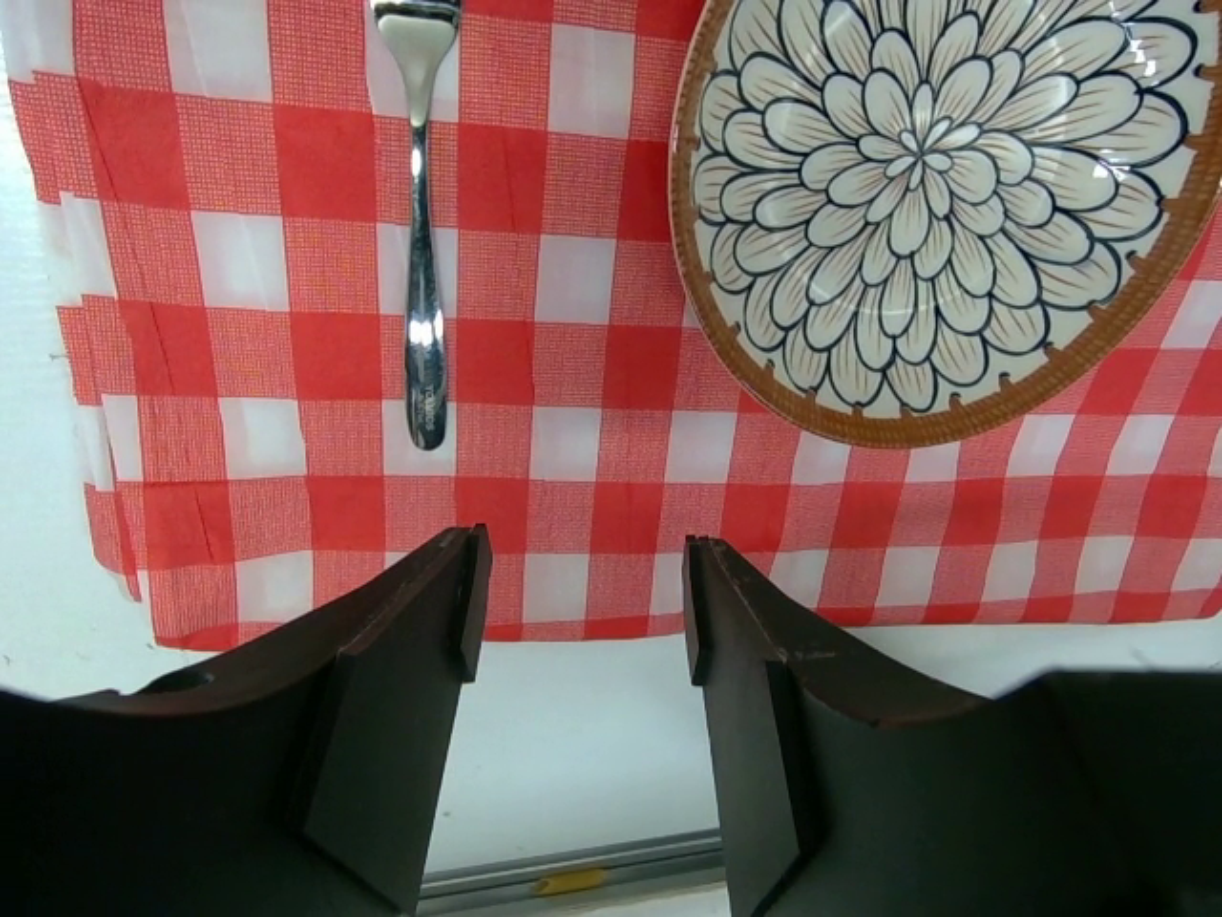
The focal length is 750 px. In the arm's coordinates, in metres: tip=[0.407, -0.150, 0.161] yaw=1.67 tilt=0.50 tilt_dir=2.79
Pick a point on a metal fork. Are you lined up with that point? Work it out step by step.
Metal fork: at (417, 29)
Where the gripper would land: (508, 350)
Offset right in the image ≈ -0.022 m
Offset up in the image ≈ 0.103 m
Image right, in the arm's axes = (cos(yaw), sin(yaw)) = (cos(1.67), sin(1.67)) = (-0.099, 0.995)
Image up, in the arm's axes = (-sin(yaw), cos(yaw)) = (-0.995, -0.099)
Move = offset right · image right + offset up · image up = -0.022 · (-0.099, 0.995) + 0.103 · (-0.995, -0.099) = (-0.100, -0.032) m
New position = tip + move = (0.407, -0.150) + (-0.100, -0.032) = (0.307, -0.182) m
Length of the move = √((-0.100)² + (-0.032)²) = 0.105 m
Lined up (within 0.02 m)? 0.105 ≥ 0.02, so no
